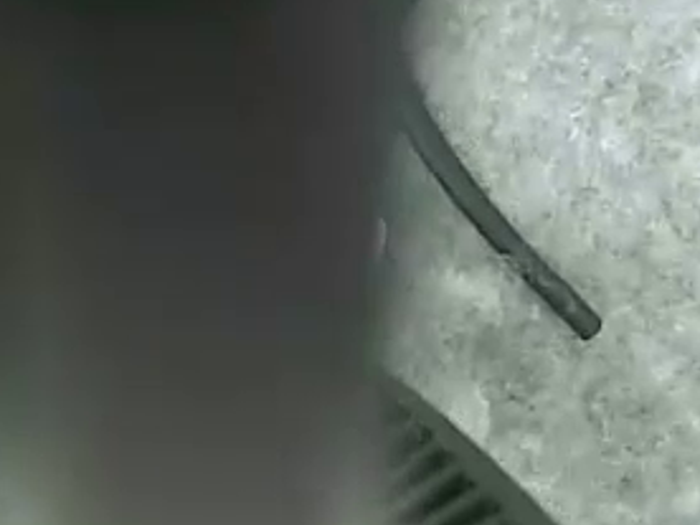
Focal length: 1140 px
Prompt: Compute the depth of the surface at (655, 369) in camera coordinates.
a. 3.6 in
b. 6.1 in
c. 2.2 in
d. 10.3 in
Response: b

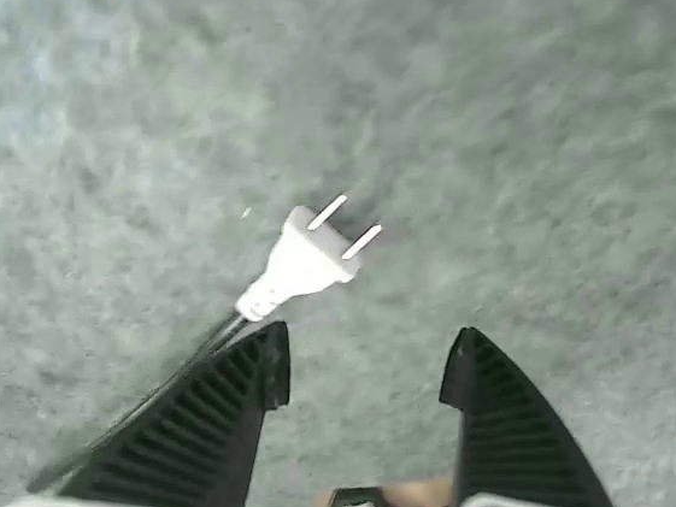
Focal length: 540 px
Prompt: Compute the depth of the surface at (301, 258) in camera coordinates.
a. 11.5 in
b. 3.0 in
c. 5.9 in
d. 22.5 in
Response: c

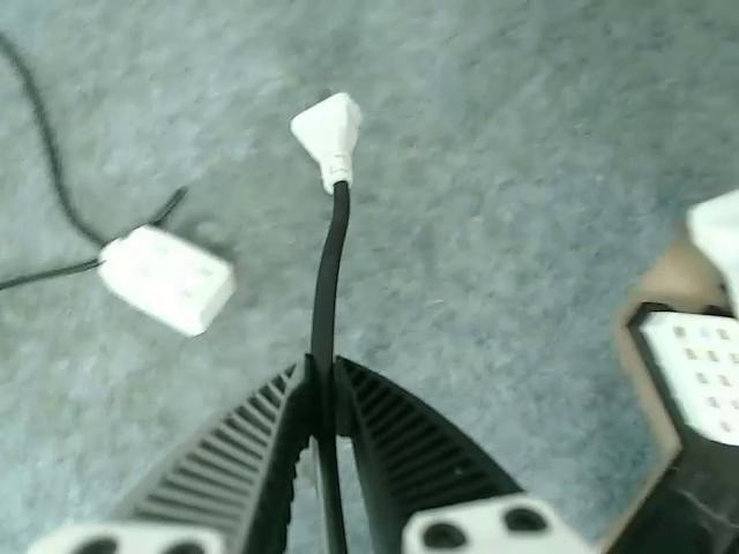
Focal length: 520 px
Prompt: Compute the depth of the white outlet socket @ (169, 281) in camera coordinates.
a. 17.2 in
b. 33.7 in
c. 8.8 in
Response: c

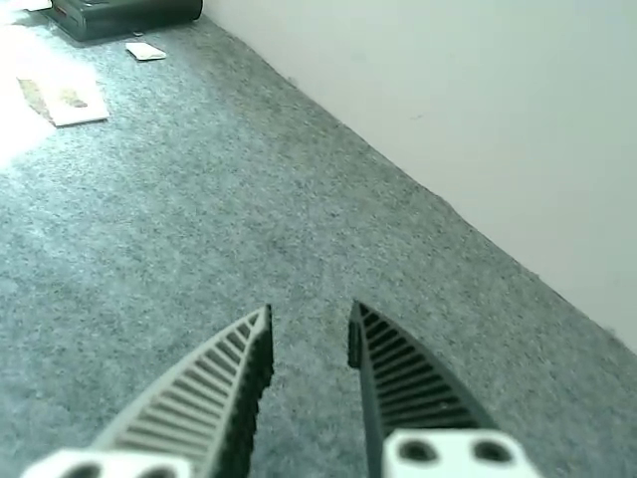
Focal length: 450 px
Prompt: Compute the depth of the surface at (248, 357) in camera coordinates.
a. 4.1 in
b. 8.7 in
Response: a

